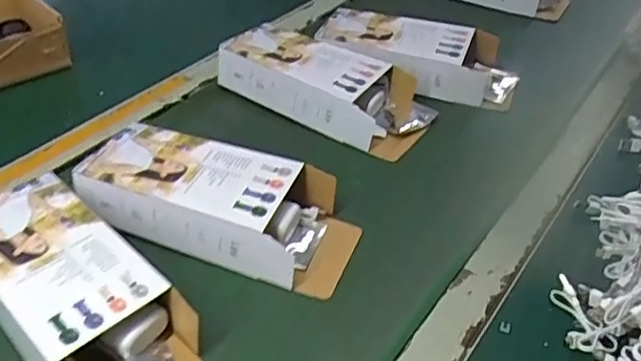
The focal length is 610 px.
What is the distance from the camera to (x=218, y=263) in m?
0.548

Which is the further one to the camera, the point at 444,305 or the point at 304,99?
the point at 304,99

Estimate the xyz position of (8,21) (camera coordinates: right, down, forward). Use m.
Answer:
(-0.452, -0.230, 0.882)

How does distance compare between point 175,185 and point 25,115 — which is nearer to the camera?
point 175,185

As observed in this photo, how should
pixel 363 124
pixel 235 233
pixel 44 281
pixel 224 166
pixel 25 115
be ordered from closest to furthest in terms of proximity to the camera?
pixel 44 281, pixel 235 233, pixel 224 166, pixel 363 124, pixel 25 115

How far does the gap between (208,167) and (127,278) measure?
0.142 metres

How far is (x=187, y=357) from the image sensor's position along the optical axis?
46.5cm

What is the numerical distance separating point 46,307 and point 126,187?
5.11 inches

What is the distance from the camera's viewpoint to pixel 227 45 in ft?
2.413

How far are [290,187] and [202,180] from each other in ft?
0.263

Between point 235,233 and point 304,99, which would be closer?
point 235,233

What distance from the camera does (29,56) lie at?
0.759m

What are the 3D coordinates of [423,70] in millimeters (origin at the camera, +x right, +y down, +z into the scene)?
(124, -133, 737)

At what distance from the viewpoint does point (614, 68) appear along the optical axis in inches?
30.55

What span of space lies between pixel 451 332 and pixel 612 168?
11.32 inches

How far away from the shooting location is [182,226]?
1.768 feet

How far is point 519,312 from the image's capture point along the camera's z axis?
499 millimetres

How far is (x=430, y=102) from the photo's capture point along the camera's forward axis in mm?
744

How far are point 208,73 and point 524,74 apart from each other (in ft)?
1.986

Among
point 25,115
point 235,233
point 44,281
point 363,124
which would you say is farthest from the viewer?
point 25,115

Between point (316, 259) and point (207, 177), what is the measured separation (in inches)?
4.91

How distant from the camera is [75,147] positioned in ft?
2.050

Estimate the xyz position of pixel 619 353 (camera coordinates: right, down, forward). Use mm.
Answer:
(222, 129, 456)
